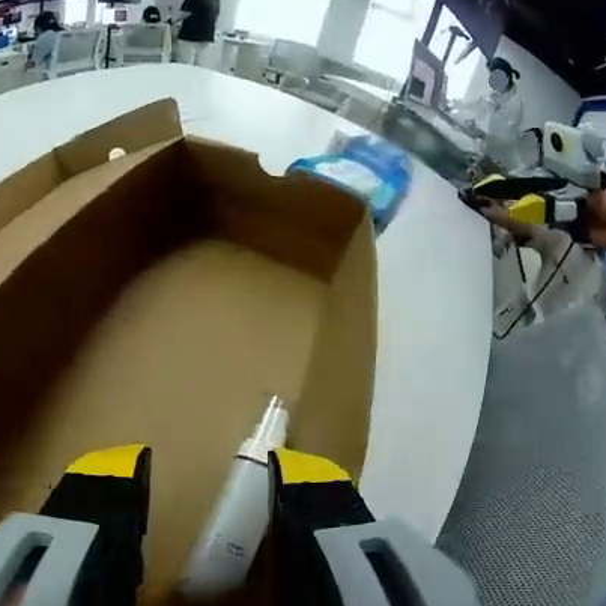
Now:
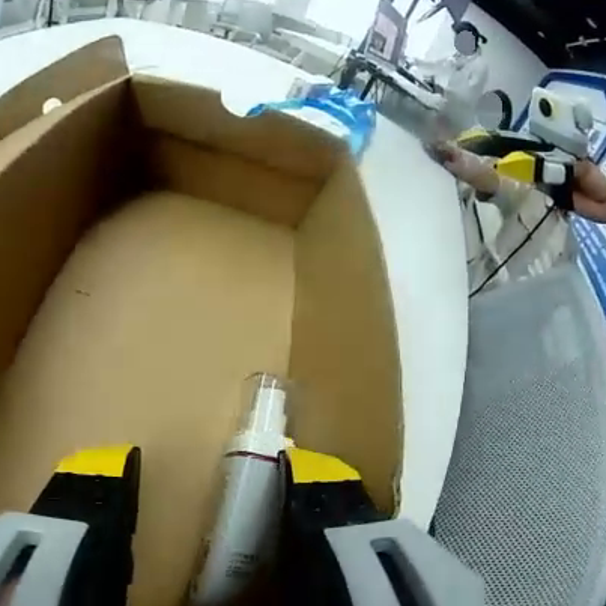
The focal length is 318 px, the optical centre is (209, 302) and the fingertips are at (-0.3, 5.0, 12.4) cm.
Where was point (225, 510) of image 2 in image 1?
[218, 504]
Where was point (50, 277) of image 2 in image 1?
[107, 302]
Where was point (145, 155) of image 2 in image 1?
[196, 203]
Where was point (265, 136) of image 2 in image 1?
[296, 194]
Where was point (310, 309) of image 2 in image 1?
[324, 345]
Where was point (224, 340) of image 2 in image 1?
[249, 366]
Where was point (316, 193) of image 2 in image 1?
[341, 245]
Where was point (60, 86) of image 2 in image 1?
[124, 138]
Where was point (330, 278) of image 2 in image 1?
[341, 320]
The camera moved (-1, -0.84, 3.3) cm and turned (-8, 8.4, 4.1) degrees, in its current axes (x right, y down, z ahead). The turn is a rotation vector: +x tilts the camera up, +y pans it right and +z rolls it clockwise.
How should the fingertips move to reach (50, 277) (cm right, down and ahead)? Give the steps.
Match in image 1: (107, 302)
Lens distortion: too large to triangulate
Estimated depth ~ 16.4 cm
Right of the camera ~ -9.1 cm
Down from the camera ~ -1.4 cm
Offset = (right, down, depth) - fingertips = (-9.1, -1.4, 16.4) - (-0.3, 5.0, 12.4) = (-8.8, -6.4, 4.0) cm
If I closed now, would that point be between the fingertips? no
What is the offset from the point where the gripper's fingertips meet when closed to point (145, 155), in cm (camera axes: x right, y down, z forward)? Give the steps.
Match in image 1: (196, 203)
Lens distortion: too large to triangulate
Estimated depth ~ 20.7 cm
Right of the camera ~ -4.6 cm
Down from the camera ~ -10.5 cm
Offset = (right, down, depth) - fingertips = (-4.6, -10.5, 20.7) - (-0.3, 5.0, 12.4) = (-4.3, -15.5, 8.3) cm
If I closed now, would that point be between the fingertips? no
